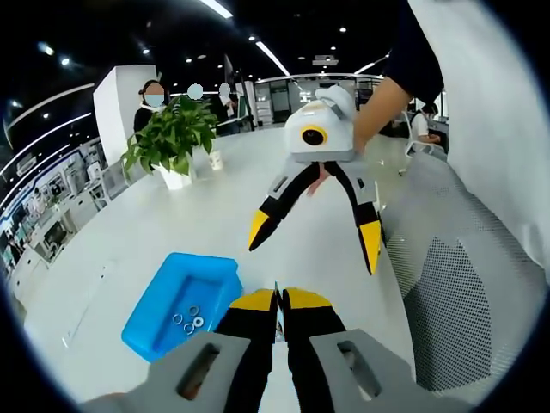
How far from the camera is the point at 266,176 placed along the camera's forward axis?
1.896 feet

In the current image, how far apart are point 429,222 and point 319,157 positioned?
0.657 feet

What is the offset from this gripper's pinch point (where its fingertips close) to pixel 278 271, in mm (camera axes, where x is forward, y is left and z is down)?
(146, 3, 38)

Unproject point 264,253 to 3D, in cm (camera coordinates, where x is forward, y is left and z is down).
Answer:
(29.7, 2.4, 7.7)

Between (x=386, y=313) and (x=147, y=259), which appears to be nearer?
(x=386, y=313)

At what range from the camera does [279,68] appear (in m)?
4.45

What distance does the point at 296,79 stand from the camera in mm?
4697

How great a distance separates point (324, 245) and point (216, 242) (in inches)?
7.95

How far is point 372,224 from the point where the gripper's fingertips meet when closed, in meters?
0.10

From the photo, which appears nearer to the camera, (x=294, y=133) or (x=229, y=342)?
(x=229, y=342)

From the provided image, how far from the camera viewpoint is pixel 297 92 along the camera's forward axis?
16.119 feet

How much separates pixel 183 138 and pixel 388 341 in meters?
0.69

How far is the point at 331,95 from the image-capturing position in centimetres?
16.7

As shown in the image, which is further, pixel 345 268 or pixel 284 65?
pixel 284 65

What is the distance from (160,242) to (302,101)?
590.8 cm

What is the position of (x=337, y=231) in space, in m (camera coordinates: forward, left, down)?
(0.315, -0.106, 0.045)

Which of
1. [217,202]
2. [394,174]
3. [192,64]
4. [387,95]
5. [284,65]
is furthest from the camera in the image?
[284,65]

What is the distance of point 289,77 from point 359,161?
6014 millimetres

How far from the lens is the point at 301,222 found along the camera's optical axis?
35.6cm

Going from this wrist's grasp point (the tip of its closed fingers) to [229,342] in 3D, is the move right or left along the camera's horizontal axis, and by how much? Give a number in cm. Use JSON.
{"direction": "left", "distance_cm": 2.2}

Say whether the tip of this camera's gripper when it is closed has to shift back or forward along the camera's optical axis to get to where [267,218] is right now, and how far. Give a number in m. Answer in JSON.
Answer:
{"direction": "forward", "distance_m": 0.096}

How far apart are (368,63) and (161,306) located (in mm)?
6644

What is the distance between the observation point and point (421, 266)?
194 mm

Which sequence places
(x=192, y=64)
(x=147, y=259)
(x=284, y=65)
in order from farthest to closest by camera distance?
1. (x=284, y=65)
2. (x=192, y=64)
3. (x=147, y=259)

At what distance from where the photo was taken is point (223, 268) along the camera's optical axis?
228 millimetres

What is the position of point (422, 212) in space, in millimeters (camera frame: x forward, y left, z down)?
(223, -230, 9)

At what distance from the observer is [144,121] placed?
1.09m
